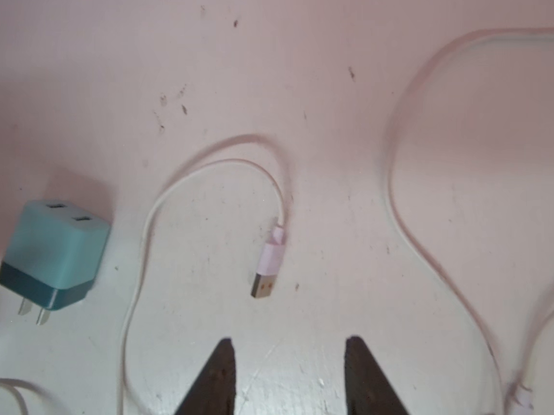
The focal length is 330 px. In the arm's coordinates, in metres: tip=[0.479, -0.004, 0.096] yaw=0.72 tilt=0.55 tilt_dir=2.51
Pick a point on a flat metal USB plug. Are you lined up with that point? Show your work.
Flat metal USB plug: at (267, 271)
Where the gripper would land: (315, 284)
Gap right in the image ≈ -0.025 m
Gap up in the image ≈ 0.008 m
Image right, in the arm's axes = (cos(yaw), sin(yaw)) = (cos(0.72), sin(0.72)) = (0.752, 0.659)
Image up, in the arm's axes = (-sin(yaw), cos(yaw)) = (-0.659, 0.752)
Move = gap right · image right + gap up · image up = -0.025 · (0.752, 0.659) + 0.008 · (-0.659, 0.752) = (-0.024, -0.010) m
Target = tip + move = (0.479, -0.004) + (-0.024, -0.010) = (0.455, -0.014) m
Distance to move = √((-0.024)² + (-0.010)²) = 0.026 m
Lined up (within 0.02 m)? 0.026 ≥ 0.02, so no
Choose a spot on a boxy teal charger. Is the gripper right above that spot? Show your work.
Boxy teal charger: at (52, 256)
Where the gripper would land: (315, 284)
Gap right in the image ≈ -0.139 m
Gap up in the image ≈ 0.013 m
Image right, in the arm's axes = (cos(yaw), sin(yaw)) = (cos(0.72), sin(0.72)) = (0.752, 0.659)
Image up, in the arm's axes = (-sin(yaw), cos(yaw)) = (-0.659, 0.752)
Move = gap right · image right + gap up · image up = -0.139 · (0.752, 0.659) + 0.013 · (-0.659, 0.752) = (-0.113, -0.082) m
Target = tip + move = (0.479, -0.004) + (-0.113, -0.082) = (0.366, -0.086) m
Distance to move = √((-0.113)² + (-0.082)²) = 0.140 m
Lined up (within 0.02 m)? 0.140 ≥ 0.02, so no
